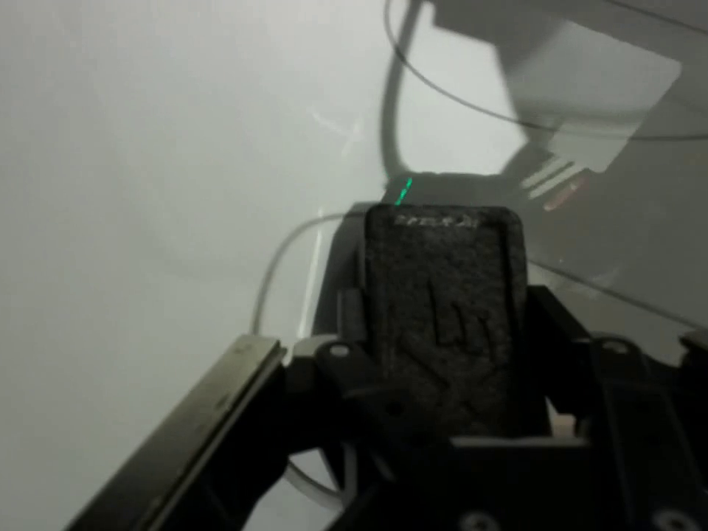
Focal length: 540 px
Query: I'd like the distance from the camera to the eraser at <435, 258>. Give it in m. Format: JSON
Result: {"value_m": 0.163}
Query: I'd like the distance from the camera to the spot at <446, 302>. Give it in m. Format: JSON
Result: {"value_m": 0.155}
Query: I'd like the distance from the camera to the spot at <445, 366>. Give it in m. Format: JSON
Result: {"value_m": 0.146}
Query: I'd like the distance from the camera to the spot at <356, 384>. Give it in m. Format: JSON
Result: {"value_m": 0.104}
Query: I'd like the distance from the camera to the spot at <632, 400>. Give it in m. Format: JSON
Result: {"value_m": 0.099}
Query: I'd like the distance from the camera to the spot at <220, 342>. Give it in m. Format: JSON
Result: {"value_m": 0.197}
